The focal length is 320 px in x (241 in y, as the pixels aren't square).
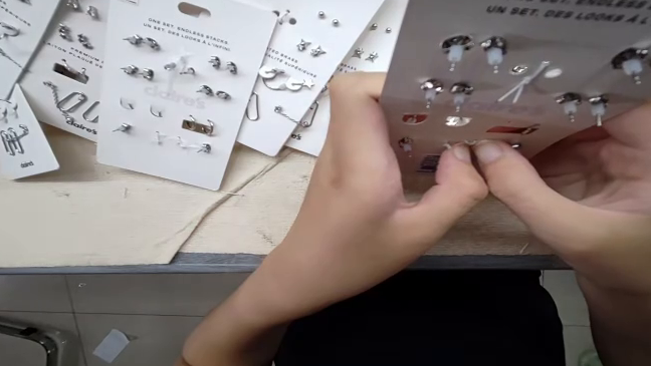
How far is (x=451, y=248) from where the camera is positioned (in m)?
0.195

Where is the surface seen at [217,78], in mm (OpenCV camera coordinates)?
(-54, -70, 157)

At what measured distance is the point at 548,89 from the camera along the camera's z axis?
0.263ft

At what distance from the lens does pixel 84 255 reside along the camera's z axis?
23.6 centimetres

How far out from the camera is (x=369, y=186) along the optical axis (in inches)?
4.08

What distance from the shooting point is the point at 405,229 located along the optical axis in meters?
0.119

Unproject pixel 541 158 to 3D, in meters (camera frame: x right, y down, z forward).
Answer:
(0.101, -0.015, 0.141)

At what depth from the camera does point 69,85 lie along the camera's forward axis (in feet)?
0.571

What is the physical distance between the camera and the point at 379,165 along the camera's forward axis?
101 millimetres

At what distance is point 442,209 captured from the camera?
11.6 cm

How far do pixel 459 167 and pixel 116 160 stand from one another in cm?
18.7

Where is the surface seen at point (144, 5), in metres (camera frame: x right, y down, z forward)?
(-0.081, -0.106, 0.139)

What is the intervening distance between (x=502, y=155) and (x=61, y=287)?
1.644 m

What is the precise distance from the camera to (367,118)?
95 millimetres
